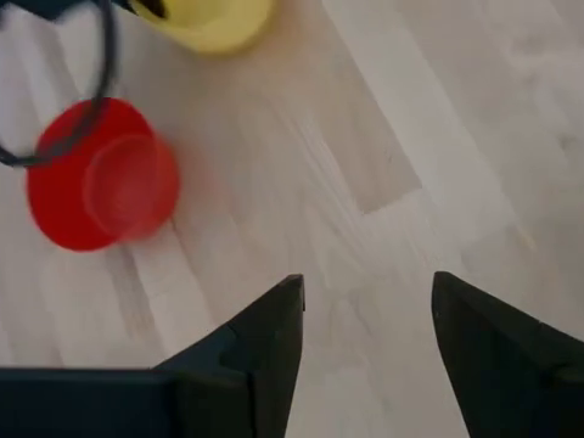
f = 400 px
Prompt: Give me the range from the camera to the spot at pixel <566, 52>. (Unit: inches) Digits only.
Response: 10.1

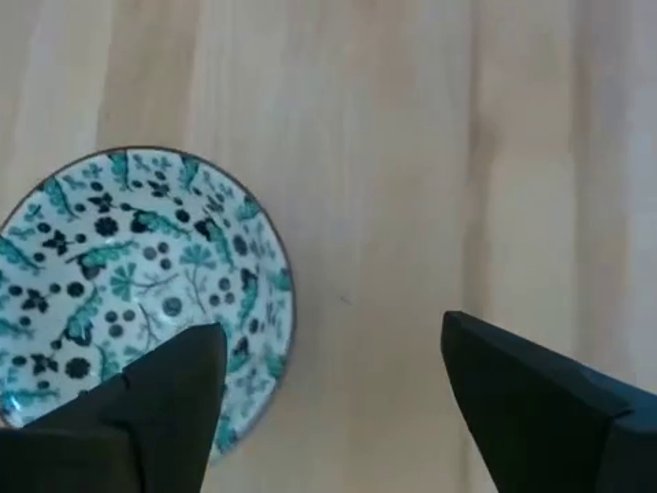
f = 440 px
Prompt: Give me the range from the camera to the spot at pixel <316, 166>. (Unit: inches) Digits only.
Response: 8.5

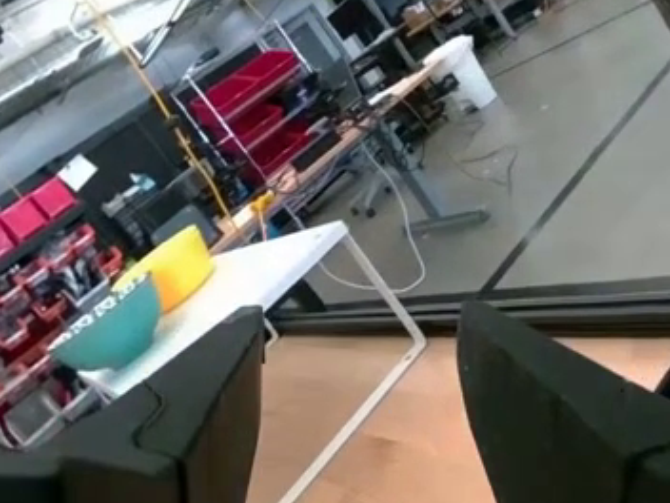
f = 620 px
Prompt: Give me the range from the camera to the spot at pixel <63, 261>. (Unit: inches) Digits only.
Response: 88.3

